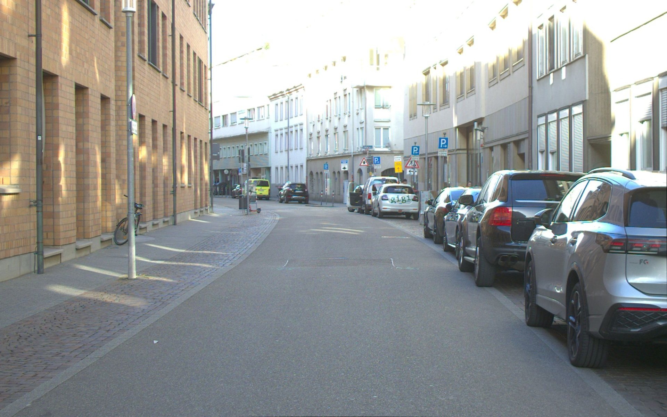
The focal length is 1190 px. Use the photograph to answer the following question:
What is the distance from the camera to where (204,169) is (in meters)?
50.8

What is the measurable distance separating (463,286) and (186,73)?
89.3 ft

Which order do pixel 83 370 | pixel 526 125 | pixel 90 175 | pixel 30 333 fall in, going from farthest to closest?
pixel 526 125
pixel 90 175
pixel 30 333
pixel 83 370

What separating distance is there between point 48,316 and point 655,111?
39.3ft

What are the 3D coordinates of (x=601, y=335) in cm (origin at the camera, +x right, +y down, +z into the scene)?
(213, 102, 939)

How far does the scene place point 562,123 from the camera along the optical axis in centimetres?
3042

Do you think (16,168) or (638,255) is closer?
(638,255)

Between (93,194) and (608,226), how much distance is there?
55.7 feet

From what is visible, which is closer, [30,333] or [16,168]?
[30,333]

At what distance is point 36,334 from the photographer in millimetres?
12066

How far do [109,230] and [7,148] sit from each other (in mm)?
7334

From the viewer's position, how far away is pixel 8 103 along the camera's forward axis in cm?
1903

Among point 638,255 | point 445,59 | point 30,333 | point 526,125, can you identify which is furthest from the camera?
point 445,59

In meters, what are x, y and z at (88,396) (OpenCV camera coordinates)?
(-1.72, 1.36, 8.47)

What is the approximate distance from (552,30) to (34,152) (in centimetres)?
1713

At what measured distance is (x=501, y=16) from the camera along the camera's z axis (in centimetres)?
4309

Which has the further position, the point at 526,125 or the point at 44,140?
the point at 526,125

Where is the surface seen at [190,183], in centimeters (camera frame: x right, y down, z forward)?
(-533, -80, 4513)

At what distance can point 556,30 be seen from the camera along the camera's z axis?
31.0 m

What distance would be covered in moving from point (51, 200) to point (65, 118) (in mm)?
2702

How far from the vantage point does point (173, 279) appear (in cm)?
1826

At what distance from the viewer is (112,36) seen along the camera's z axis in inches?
1048

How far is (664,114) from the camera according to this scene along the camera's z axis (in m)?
20.4
